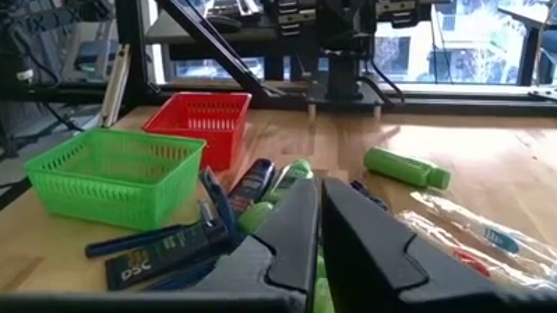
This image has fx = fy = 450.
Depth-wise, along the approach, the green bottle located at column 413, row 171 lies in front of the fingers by 36 cm.
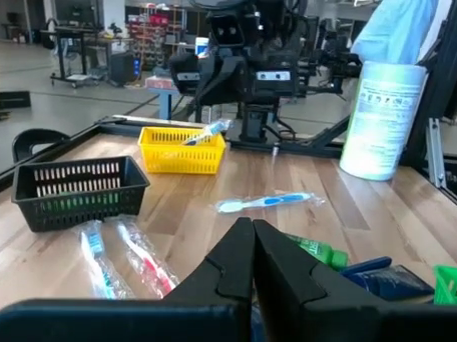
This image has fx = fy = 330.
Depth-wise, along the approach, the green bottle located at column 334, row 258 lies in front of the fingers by 21 cm.
